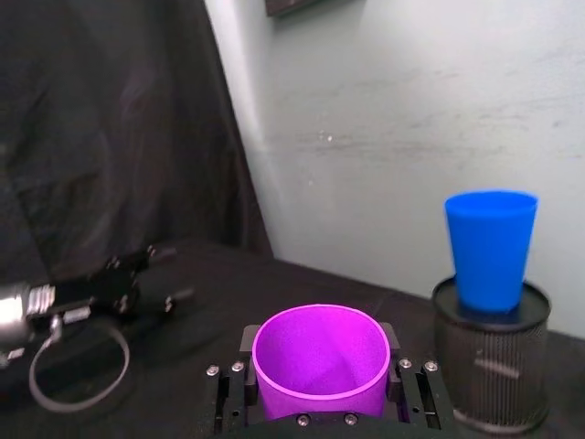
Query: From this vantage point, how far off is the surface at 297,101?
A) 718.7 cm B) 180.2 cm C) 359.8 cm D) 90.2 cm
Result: D
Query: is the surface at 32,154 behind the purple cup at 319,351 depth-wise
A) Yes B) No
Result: A
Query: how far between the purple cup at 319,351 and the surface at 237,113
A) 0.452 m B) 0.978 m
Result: B
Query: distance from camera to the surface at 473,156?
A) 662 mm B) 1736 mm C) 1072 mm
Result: A
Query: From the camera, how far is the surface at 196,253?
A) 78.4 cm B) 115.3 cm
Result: A
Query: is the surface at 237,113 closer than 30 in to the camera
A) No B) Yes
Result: A
